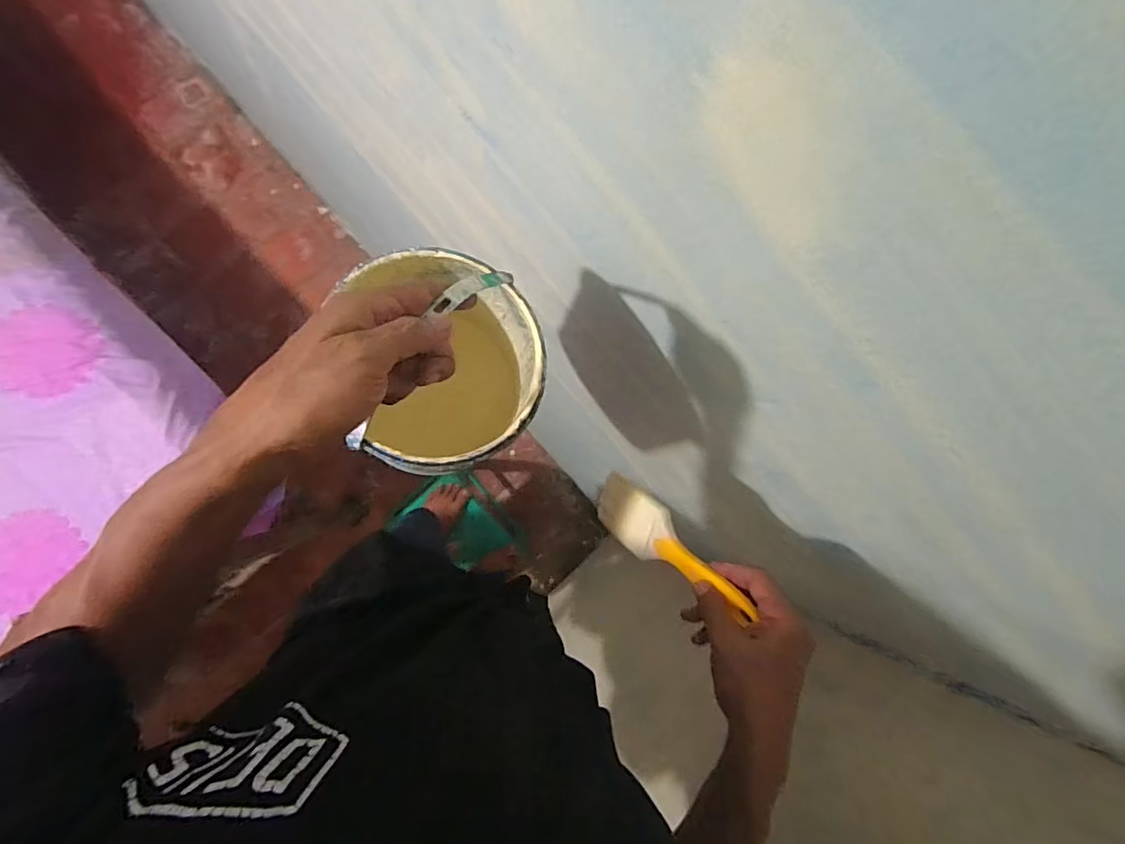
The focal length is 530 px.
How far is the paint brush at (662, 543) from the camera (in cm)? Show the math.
Edge pixels: (600, 490), (759, 618)
Real size across the view ≈ 19.2 cm
Size in the image = √((759 - 600)² + (618 - 490)²) = 204 px
Depth = focal length · real size / size in the image = 530 · 19.2 / 204 = 49.9 cm
